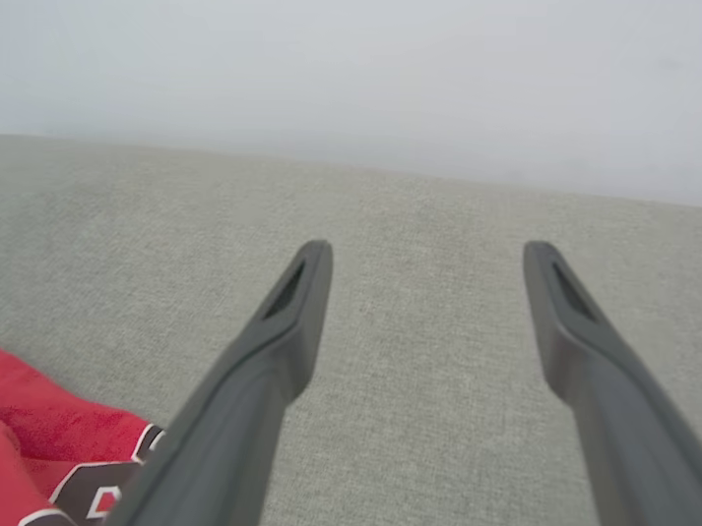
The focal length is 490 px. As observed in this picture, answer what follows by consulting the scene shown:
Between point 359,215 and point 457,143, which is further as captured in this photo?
point 457,143

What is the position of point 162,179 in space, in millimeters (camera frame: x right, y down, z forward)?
(-175, -80, 475)

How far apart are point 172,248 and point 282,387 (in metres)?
0.323

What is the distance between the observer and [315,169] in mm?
475

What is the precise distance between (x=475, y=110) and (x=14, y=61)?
27.28 inches

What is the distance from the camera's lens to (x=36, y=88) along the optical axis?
77.6cm

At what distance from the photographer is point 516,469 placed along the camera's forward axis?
228 mm

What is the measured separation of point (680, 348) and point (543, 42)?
35.8 cm

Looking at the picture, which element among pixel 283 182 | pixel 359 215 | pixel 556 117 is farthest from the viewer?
pixel 556 117

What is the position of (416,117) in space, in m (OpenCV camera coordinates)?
(0.082, -0.182, 0.582)

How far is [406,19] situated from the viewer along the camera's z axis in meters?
0.510

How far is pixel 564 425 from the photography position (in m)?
0.240

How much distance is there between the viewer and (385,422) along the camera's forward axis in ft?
0.832

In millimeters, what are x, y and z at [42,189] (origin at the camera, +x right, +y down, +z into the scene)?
(-283, -70, 477)

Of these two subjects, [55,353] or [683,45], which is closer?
[55,353]

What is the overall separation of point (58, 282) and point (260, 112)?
1.227 ft

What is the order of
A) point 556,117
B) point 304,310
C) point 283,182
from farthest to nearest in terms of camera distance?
point 556,117 > point 283,182 > point 304,310

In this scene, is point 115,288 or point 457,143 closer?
point 115,288

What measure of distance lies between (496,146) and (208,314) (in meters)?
0.407

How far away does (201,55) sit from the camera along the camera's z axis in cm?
63.1

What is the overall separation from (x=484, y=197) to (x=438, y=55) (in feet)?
0.697

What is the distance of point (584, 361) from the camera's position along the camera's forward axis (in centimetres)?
7.3

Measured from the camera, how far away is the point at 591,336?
0.247 ft
